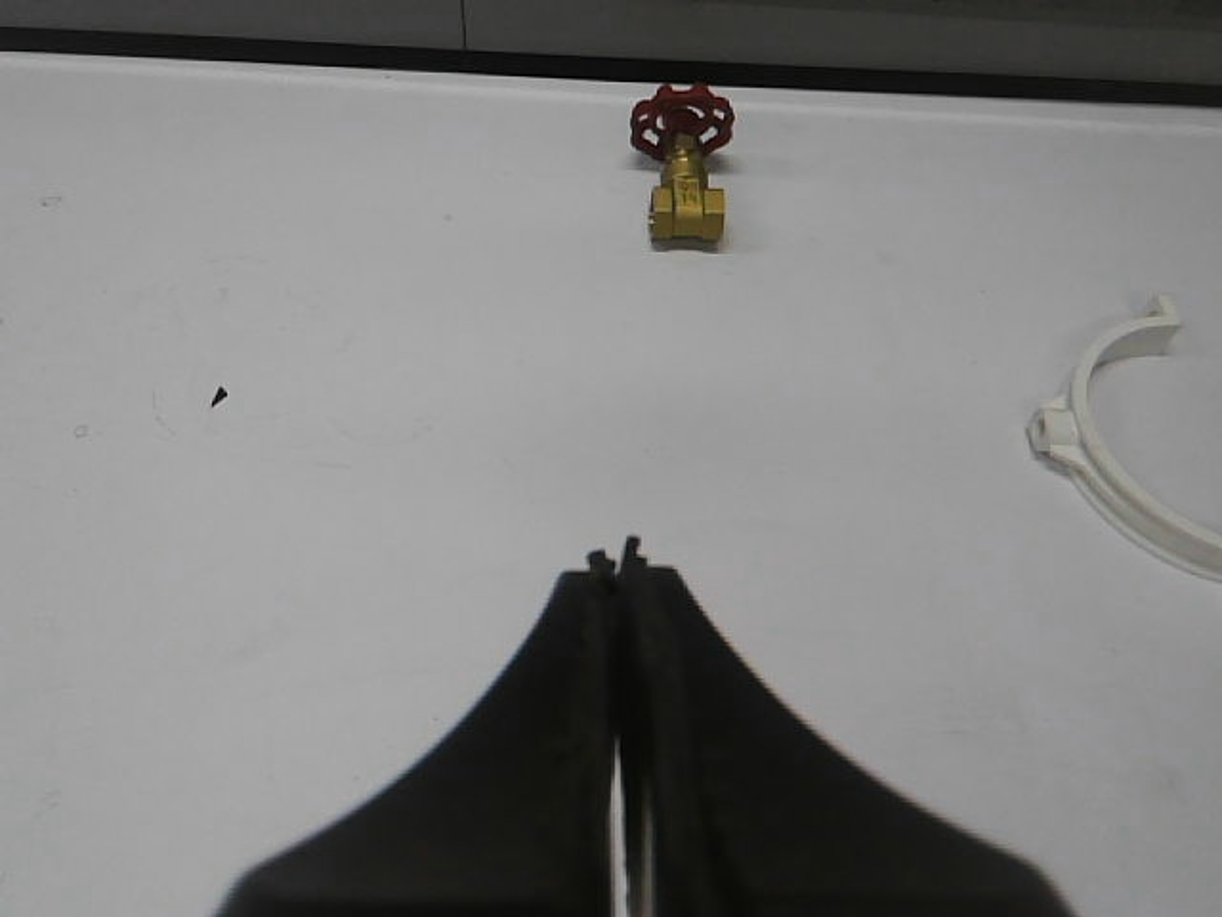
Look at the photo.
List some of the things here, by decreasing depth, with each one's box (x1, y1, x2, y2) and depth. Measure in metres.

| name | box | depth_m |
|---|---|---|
| brass valve | [632, 84, 733, 241] | 0.457 |
| white curved plastic part | [1027, 296, 1222, 581] | 0.377 |

